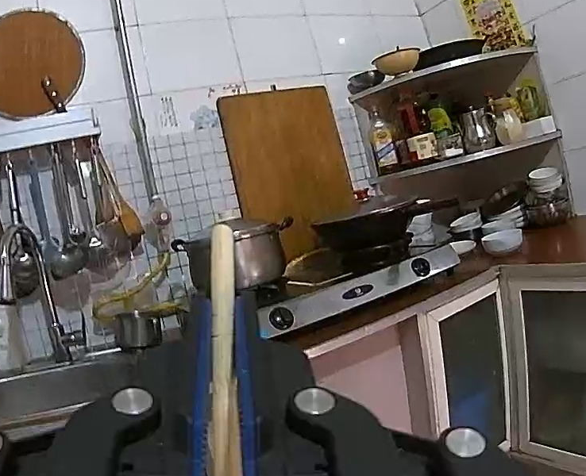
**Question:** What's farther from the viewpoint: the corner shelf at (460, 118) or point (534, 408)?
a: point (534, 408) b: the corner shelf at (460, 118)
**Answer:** b

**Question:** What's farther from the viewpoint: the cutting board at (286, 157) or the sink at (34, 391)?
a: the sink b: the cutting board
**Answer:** b

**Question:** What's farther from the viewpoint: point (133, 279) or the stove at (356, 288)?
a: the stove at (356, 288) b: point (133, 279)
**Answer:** b

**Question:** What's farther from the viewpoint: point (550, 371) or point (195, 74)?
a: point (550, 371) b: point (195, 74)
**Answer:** b

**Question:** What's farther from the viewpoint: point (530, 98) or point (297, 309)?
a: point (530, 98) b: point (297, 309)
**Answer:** a

